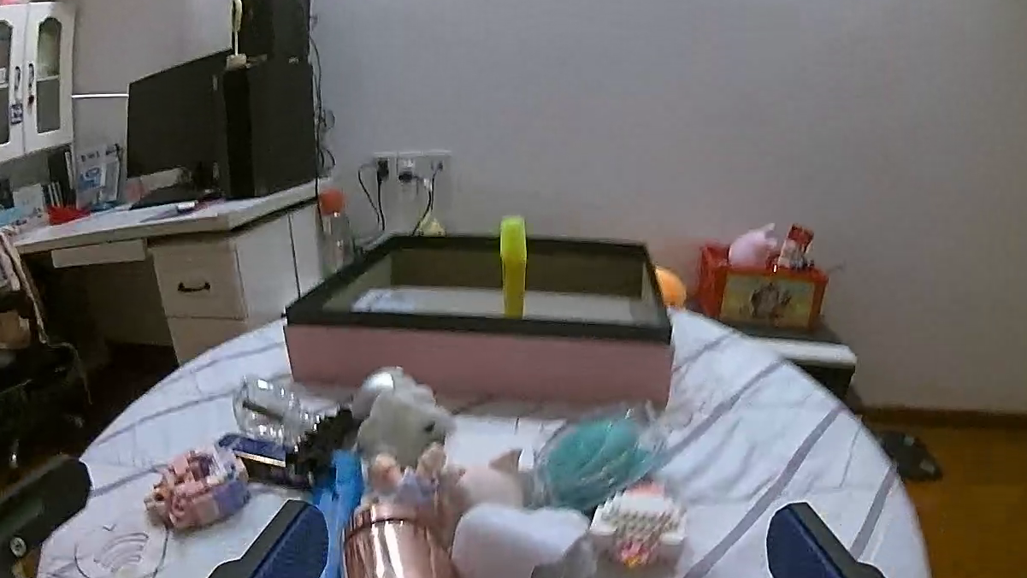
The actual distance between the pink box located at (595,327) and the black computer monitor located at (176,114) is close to 167 centimeters.
